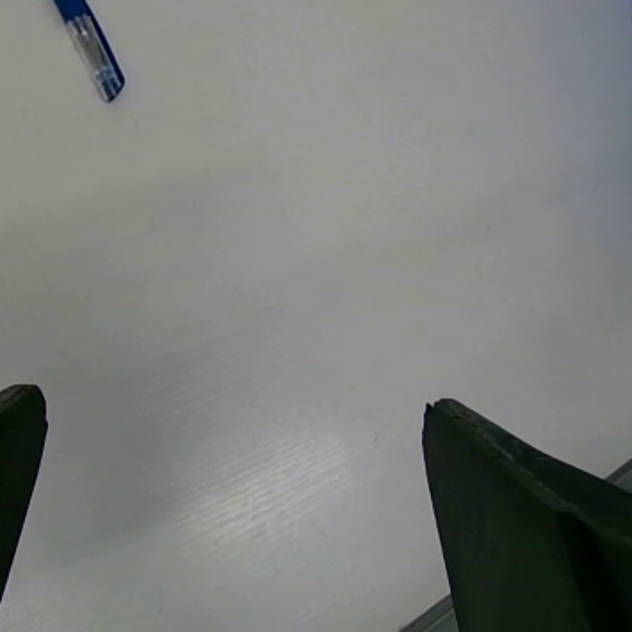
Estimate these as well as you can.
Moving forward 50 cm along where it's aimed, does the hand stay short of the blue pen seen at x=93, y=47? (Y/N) N.
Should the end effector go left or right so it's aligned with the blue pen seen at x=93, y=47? Left.
